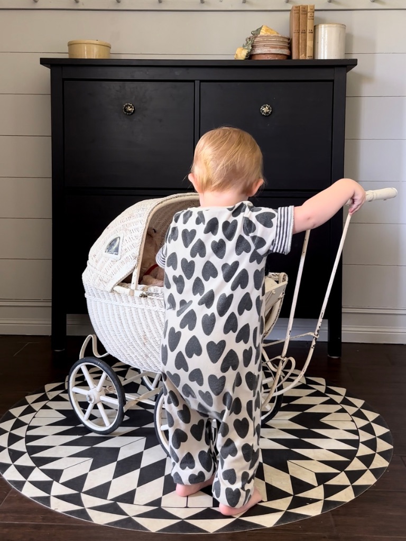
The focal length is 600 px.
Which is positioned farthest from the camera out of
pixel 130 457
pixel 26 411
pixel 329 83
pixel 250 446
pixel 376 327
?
pixel 376 327

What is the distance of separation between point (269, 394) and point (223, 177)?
2.23ft

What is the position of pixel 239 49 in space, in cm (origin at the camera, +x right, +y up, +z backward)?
(17, 104, -283)

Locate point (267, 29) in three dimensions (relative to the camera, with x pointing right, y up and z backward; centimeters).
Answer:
(30, 114, -284)

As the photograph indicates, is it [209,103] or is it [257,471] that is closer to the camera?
[257,471]

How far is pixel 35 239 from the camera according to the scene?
3266 mm

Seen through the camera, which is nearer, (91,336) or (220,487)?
(220,487)

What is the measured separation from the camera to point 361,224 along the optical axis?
3.18 meters

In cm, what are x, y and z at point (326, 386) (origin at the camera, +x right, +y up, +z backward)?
(51, -48, -248)

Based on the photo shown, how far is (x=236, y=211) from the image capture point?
1443 mm

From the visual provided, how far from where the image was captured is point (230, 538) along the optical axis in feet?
4.73

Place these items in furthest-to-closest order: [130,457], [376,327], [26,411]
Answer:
[376,327] → [26,411] → [130,457]

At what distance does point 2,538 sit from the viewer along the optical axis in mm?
1430

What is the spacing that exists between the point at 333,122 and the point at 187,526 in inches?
76.0

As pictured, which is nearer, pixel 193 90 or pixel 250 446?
pixel 250 446

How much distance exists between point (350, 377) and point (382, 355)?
42cm

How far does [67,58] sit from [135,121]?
409mm

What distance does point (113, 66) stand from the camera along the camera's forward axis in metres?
2.77

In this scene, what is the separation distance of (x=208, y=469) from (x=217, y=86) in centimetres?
179

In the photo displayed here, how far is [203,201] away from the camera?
1.54 m

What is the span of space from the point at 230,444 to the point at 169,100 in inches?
70.2

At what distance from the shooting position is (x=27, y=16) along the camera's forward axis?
311cm

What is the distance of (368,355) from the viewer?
9.69 ft
